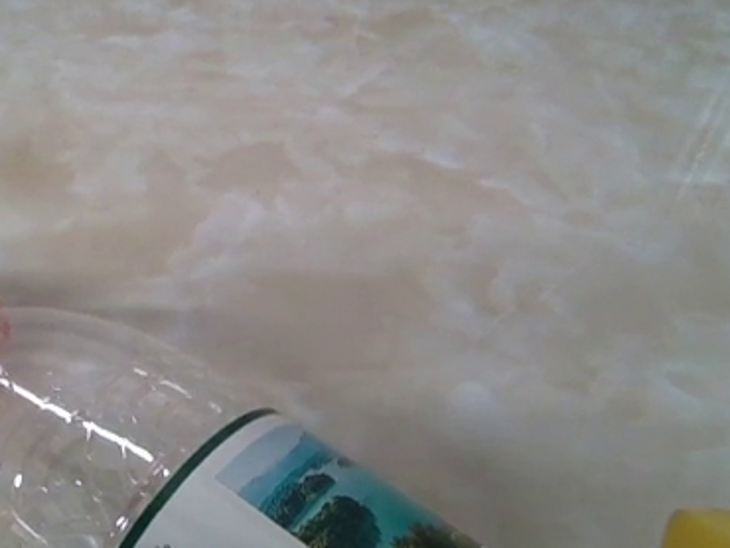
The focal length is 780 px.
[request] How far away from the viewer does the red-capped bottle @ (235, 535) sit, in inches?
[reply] 5.0 inches
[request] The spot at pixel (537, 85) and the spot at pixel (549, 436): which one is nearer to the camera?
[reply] the spot at pixel (549, 436)
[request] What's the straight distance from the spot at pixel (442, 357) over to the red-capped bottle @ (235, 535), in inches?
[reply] 4.6 inches
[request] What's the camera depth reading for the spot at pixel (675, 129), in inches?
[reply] 12.7 inches
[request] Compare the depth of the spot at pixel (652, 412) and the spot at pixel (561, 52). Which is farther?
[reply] the spot at pixel (561, 52)
